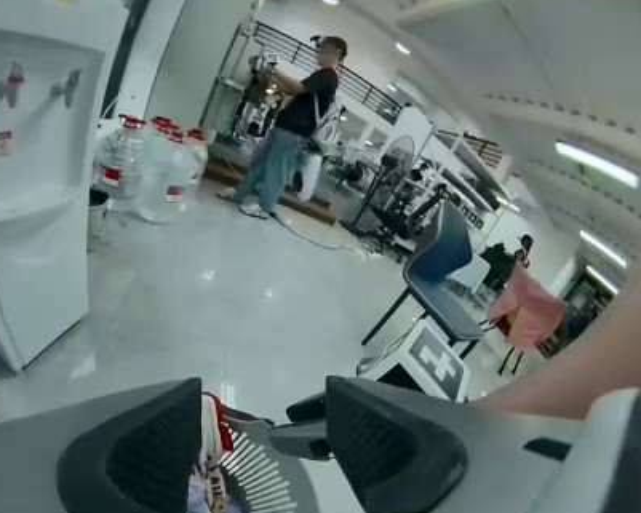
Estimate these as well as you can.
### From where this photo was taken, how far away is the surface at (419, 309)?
Estimated at 2.12 m.

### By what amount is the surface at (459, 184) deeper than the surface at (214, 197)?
About 1.67 m further away.

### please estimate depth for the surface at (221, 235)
Around 1.40 m.

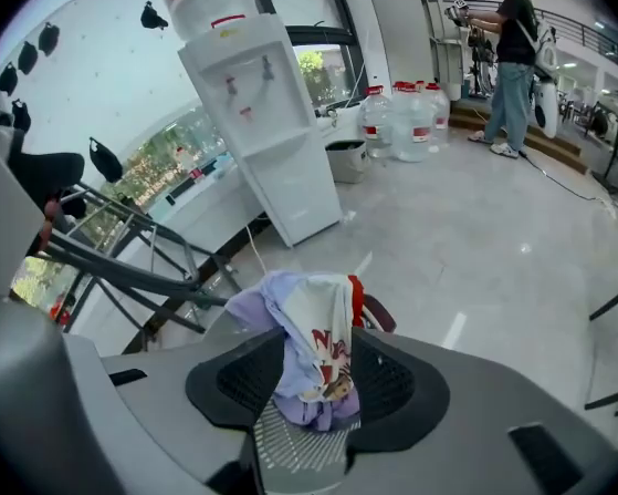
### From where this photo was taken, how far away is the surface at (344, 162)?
Estimated at 0.90 m.

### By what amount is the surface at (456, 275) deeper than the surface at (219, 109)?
About 0.09 m further away.

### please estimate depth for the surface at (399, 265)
Around 0.56 m.

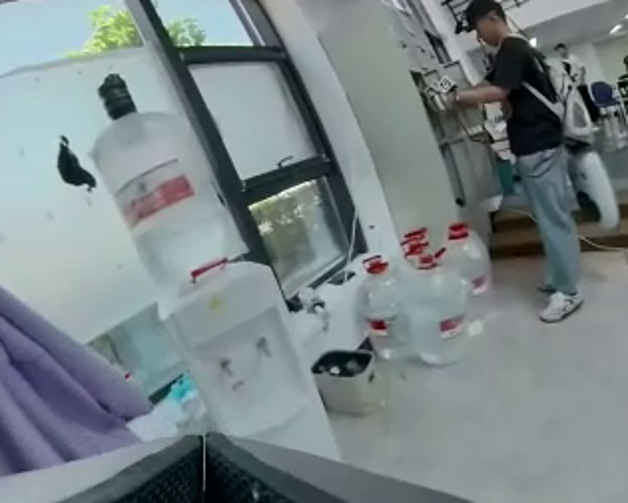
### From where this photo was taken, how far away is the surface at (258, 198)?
Estimated at 1.64 m.

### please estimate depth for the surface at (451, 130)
Around 1.89 m.

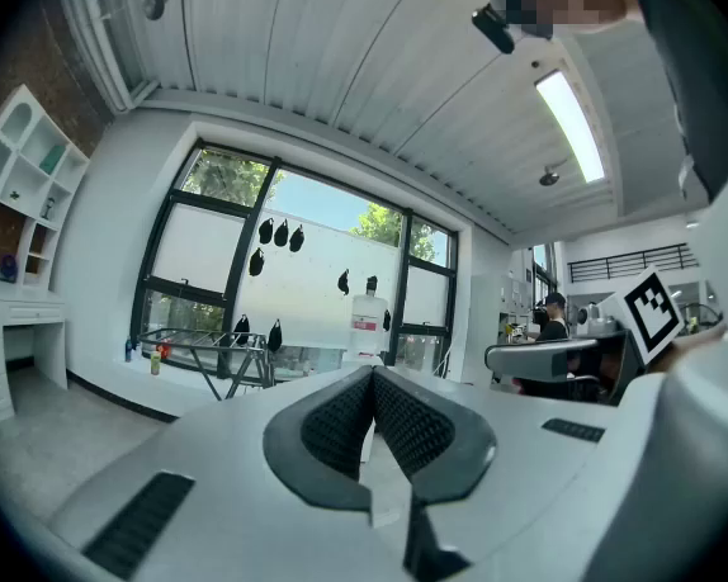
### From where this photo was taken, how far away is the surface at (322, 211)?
Estimated at 1.94 m.

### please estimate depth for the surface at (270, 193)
Around 1.71 m.

